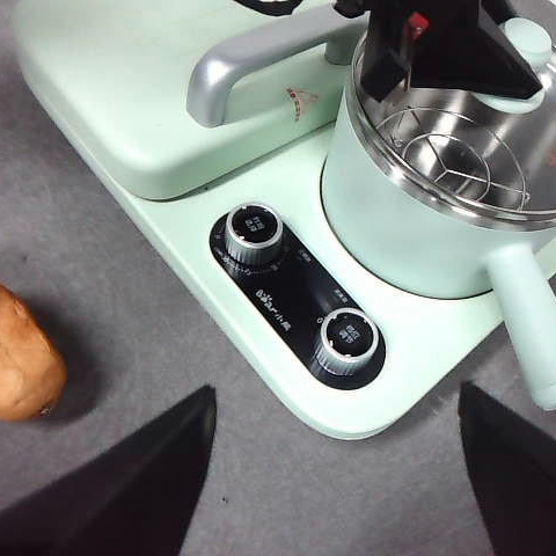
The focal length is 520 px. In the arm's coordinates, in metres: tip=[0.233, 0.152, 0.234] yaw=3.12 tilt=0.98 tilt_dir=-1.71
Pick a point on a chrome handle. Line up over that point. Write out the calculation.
Chrome handle: at (241, 55)
Where the gripper would land: (268, 536)
Gap right in the image ≈ -0.046 m
Gap up in the image ≈ 0.226 m
Image right, in the arm's axes = (cos(yaw), sin(yaw)) = (cos(3.12), sin(3.12)) = (-1.000, 0.022)
Image up, in the arm's axes = (-sin(yaw), cos(yaw)) = (-0.022, -1.000)
Move = gap right × image right + gap up × image up = -0.046 × (-1.000, 0.022) + 0.226 × (-0.022, -1.000) = (0.041, -0.227) m
Goal = tip + move = (0.233, 0.152) + (0.041, -0.227) = (0.274, -0.075) m
Length of the move = √(0.041² + (-0.227)²) = 0.231 m
Already lined up (within 0.02 m)? 0.231 ≥ 0.02, so no
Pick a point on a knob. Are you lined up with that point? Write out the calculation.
Knob: at (254, 228)
Where the gripper would land: (268, 536)
Gap right in the image ≈ -0.028 m
Gap up in the image ≈ 0.149 m
Image right, in the arm's axes = (cos(yaw), sin(yaw)) = (cos(3.12), sin(3.12)) = (-1.000, 0.022)
Image up, in the arm's axes = (-sin(yaw), cos(yaw)) = (-0.022, -1.000)
Move = gap right × image right + gap up × image up = -0.028 × (-1.000, 0.022) + 0.149 × (-0.022, -1.000) = (0.025, -0.150) m
Goal = tip + move = (0.233, 0.152) + (0.025, -0.150) = (0.258, 0.002) m
Length of the move = √(0.025² + (-0.150)²) = 0.152 m
Lined up (within 0.02 m)? 0.152 ≥ 0.02, so no
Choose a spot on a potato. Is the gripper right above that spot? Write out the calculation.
Potato: at (12, 371)
Where the gripper would land: (268, 536)
Gap right in the image ≈ -0.140 m
Gap up in the image ≈ 0.064 m
Image right, in the arm's axes = (cos(yaw), sin(yaw)) = (cos(3.12), sin(3.12)) = (-1.000, 0.022)
Image up, in the arm's axes = (-sin(yaw), cos(yaw)) = (-0.022, -1.000)
Move = gap right × image right + gap up × image up = -0.140 × (-1.000, 0.022) + 0.064 × (-0.022, -1.000) = (0.139, -0.067) m
Goal = tip + move = (0.233, 0.152) + (0.139, -0.067) = (0.372, 0.085) m
Length of the move = √(0.139² + (-0.067)²) = 0.154 m
Lined up (within 0.02 m)? 0.154 ≥ 0.02, so no
